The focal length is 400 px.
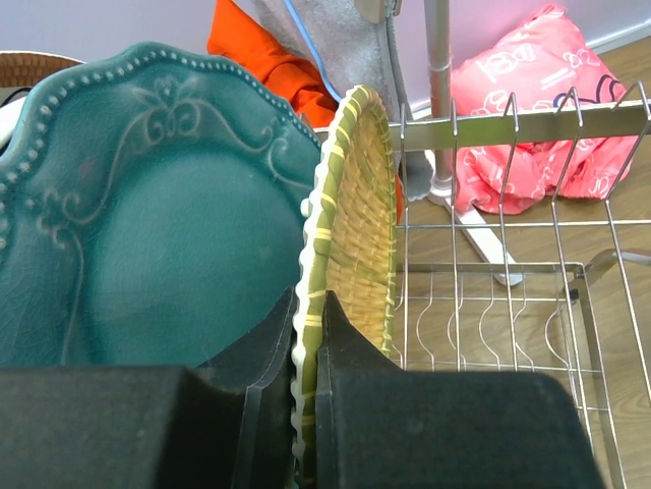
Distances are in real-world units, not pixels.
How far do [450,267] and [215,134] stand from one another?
46.1 cm

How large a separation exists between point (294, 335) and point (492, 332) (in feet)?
1.62

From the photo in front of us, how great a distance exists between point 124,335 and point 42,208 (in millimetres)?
48

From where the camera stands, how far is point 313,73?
351 mm

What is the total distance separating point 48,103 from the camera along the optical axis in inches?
4.39

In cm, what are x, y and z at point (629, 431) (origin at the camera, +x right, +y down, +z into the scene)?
(34.7, 21.0, 45.5)

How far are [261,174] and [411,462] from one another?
0.621 feet

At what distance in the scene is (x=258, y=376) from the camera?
0.07 m

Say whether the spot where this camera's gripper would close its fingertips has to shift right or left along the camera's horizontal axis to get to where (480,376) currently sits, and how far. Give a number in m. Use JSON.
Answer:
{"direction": "right", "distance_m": 0.019}

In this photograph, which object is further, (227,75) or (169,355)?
(227,75)

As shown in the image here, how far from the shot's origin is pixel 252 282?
0.597 feet

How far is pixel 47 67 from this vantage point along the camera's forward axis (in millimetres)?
158

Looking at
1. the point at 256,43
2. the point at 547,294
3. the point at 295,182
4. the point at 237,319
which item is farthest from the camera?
the point at 547,294

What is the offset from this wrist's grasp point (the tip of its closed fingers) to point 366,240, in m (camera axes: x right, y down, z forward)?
(0.027, -0.023, 0.062)

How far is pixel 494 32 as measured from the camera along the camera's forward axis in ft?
2.08

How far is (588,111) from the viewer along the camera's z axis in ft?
0.73

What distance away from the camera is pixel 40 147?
108mm

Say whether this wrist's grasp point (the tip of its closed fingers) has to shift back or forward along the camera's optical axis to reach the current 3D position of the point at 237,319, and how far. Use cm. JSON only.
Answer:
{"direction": "forward", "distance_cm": 2.3}

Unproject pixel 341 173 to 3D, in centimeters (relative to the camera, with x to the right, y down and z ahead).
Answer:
(0.4, -2.1, 11.3)

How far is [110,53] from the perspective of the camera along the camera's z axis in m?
0.51

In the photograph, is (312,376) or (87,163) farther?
(87,163)

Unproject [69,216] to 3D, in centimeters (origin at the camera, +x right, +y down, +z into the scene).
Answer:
(-7.7, -1.0, 11.7)

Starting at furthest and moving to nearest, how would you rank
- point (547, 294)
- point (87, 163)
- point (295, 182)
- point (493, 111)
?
point (493, 111) → point (547, 294) → point (295, 182) → point (87, 163)

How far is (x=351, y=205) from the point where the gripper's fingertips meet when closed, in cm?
5.4

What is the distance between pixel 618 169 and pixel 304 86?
453 mm

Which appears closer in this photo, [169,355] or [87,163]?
[87,163]

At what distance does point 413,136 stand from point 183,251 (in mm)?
163
